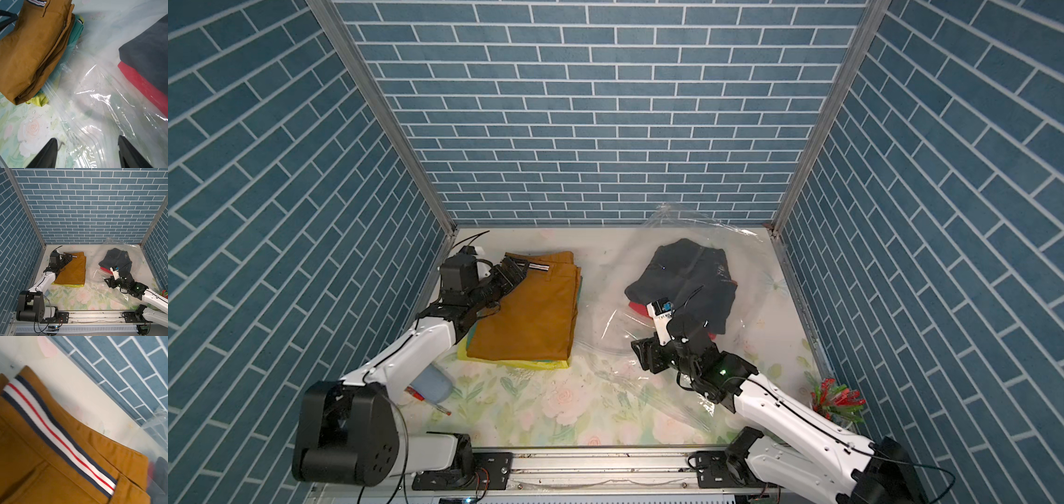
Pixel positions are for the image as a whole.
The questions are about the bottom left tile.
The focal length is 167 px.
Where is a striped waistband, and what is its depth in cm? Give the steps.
Location: (60, 433)
Opposite edges: (9, 382), (112, 495)
Span in pixels = sqrt((112 - 9)**2 + (495 - 382)**2) = 153 px
Real span ~ 14.4 cm
Depth = focal length * real span / span in pixels = 167 * 14.4 / 153 = 15.7 cm
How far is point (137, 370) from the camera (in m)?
0.444
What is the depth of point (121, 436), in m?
0.487
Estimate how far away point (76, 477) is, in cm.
16.0
